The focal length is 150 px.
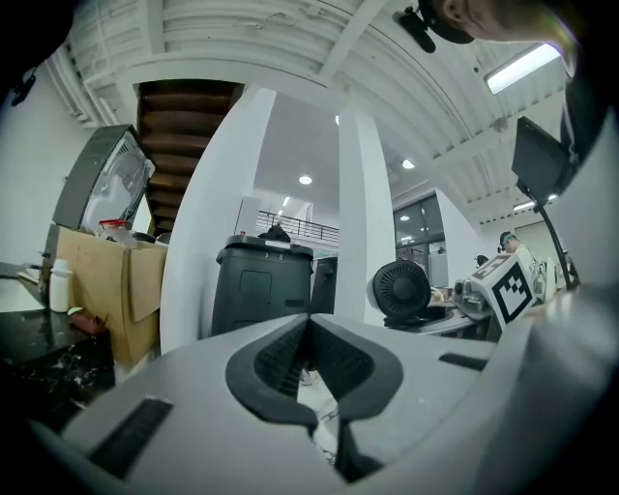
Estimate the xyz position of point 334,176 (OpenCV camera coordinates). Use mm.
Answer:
(1024, -2688, 5378)

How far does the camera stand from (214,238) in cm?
95.0

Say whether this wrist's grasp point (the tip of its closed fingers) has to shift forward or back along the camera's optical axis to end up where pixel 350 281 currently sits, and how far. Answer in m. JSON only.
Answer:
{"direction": "forward", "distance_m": 0.560}

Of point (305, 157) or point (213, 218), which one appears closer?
point (213, 218)

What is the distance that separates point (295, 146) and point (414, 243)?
5.844 m

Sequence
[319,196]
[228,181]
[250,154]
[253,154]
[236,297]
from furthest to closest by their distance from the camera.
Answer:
[319,196]
[253,154]
[250,154]
[228,181]
[236,297]

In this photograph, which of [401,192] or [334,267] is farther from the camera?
[401,192]

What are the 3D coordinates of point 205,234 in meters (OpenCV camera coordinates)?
(-0.604, -0.059, 0.753)

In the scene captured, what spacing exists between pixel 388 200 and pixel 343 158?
1.487 feet

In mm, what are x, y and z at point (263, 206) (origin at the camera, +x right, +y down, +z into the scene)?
(-2036, -1743, 6376)

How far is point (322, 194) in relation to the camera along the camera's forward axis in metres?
6.540

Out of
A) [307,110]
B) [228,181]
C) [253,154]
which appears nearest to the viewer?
[228,181]

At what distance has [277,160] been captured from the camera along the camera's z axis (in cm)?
484.1

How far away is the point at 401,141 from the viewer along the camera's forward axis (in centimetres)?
123.1

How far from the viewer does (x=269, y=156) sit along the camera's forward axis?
462.8cm

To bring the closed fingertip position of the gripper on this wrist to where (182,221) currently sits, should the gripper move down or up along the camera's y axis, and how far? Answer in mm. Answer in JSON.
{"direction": "up", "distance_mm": 156}

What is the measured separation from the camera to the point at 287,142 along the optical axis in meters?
4.110

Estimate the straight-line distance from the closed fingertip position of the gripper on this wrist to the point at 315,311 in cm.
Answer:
115.1

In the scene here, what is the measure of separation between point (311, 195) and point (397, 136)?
5.673 meters

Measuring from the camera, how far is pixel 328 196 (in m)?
6.668

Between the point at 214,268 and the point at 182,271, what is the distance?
59.1 cm

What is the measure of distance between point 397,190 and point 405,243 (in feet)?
7.558

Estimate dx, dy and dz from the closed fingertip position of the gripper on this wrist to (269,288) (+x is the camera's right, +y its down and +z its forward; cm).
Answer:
(-20.7, 17.4, 60.5)

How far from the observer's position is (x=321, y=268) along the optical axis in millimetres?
1172

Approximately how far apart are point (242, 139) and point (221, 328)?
1386 millimetres

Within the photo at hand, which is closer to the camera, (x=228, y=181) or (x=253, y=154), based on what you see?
(x=228, y=181)

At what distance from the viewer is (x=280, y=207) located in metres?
6.681
